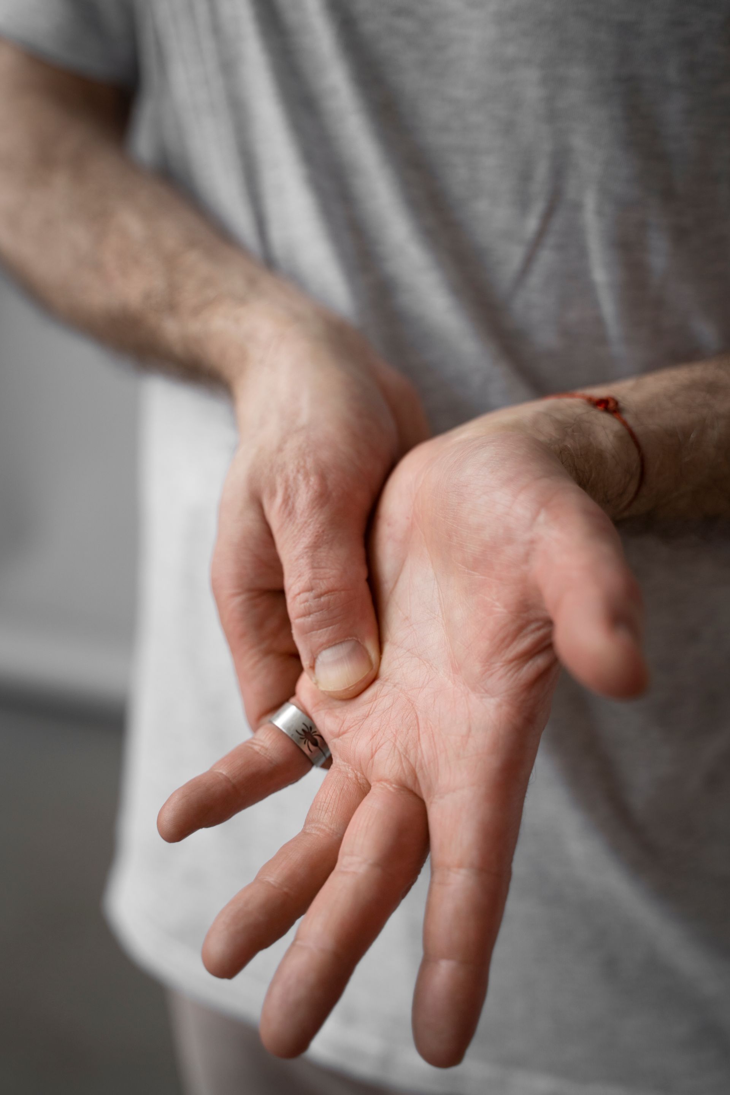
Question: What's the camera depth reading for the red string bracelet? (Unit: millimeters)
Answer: 417 mm

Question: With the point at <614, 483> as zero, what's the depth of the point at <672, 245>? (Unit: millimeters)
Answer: 79 mm

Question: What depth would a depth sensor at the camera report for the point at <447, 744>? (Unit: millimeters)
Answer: 354 mm

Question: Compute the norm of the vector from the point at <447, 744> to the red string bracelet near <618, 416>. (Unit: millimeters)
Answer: 158 mm

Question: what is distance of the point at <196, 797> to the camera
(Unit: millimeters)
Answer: 365 mm

